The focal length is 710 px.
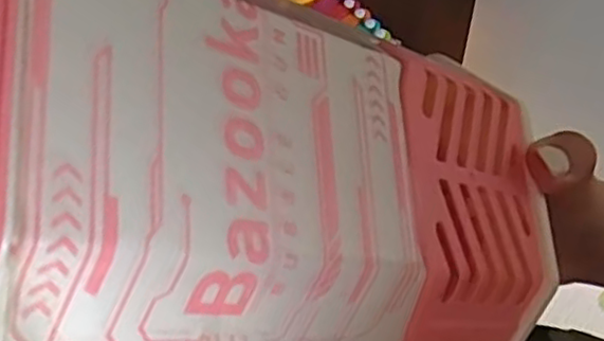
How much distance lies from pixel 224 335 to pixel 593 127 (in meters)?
0.589

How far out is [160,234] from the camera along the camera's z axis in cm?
13.3

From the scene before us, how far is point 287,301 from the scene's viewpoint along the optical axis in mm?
159

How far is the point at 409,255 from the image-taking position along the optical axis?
182 millimetres

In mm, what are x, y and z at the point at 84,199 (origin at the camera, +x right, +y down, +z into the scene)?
(-38, 5, 123)

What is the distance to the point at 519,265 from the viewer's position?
0.219 m

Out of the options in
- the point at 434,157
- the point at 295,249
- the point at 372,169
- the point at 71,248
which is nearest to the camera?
the point at 71,248

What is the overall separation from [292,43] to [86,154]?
65 millimetres

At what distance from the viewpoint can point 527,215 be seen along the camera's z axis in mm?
230

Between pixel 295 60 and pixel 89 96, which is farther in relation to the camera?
pixel 295 60

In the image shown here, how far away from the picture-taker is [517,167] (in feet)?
0.770

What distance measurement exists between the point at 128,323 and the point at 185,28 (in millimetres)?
62

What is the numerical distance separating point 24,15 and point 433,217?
0.119m

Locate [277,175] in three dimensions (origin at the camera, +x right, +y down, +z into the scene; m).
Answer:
(-0.005, 0.001, 0.158)

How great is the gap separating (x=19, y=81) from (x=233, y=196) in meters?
0.049

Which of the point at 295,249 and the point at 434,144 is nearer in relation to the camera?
the point at 295,249

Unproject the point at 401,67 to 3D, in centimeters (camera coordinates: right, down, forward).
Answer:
(2.9, -3.0, 20.3)

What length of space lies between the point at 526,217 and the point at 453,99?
47 millimetres

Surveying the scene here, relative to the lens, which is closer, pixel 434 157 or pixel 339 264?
pixel 339 264

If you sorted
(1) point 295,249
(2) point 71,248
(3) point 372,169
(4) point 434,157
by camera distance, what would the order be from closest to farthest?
(2) point 71,248, (1) point 295,249, (3) point 372,169, (4) point 434,157

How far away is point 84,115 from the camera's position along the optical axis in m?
0.127

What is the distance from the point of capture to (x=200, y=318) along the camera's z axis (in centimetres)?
14.7

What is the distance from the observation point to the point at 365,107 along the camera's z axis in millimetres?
187
